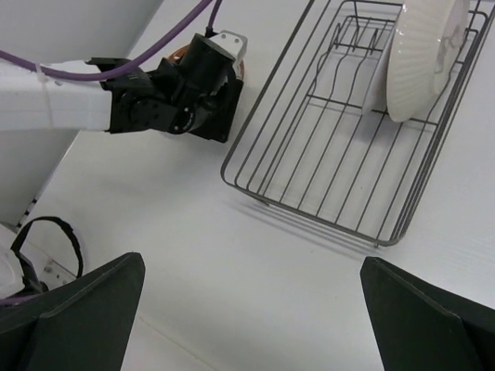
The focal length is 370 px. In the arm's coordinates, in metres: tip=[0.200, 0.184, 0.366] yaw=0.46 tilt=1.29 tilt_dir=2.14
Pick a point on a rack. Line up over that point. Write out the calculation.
Rack: at (347, 171)
Spot straight below the gripper: (353, 334)
Error right in the image ~ 0.018 m
Error up in the image ~ 0.232 m
Image right, in the arm's axes = (cos(yaw), sin(yaw)) = (cos(0.46), sin(0.46)) = (0.896, 0.444)
Image up, in the arm's axes = (-sin(yaw), cos(yaw)) = (-0.444, 0.896)
Move = error right * image right + error up * image up = 0.018 * (0.896, 0.444) + 0.232 * (-0.444, 0.896) = (-0.087, 0.216) m
New position = tip + move = (0.200, 0.184) + (-0.087, 0.216) = (0.113, 0.400) m
Distance to move = sqrt((-0.087)**2 + 0.216**2) = 0.233 m
Already lined up (within 0.02 m)? 0.233 >= 0.02, so no
